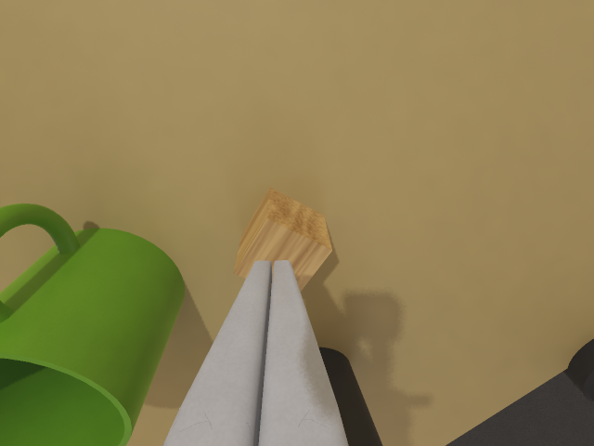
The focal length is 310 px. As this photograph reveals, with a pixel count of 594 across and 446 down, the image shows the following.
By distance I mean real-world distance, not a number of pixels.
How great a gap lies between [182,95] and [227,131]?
27mm

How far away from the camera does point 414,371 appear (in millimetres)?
273

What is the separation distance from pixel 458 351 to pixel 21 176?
0.329m

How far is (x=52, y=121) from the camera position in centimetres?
15.9

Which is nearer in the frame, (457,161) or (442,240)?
(457,161)

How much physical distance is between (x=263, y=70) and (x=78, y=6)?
0.083m

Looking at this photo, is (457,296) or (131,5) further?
(457,296)

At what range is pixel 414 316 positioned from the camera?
0.784ft

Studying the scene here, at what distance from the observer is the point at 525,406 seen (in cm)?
187.9

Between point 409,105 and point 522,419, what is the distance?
2.584 metres

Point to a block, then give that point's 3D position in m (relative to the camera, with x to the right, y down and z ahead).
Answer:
[284,237], at (-0.006, 0.007, 0.155)

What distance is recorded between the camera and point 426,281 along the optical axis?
0.728 feet

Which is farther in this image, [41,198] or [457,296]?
[457,296]

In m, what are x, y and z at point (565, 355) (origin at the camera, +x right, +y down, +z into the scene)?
(0.232, 0.114, 0.270)

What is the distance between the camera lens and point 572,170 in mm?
184

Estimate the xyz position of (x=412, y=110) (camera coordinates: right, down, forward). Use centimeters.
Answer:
(6.0, -5.9, 16.3)

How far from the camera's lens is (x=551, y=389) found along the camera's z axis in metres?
1.803

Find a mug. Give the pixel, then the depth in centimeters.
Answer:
[82, 332], 13.3 centimeters

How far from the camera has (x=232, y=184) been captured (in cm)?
18.0
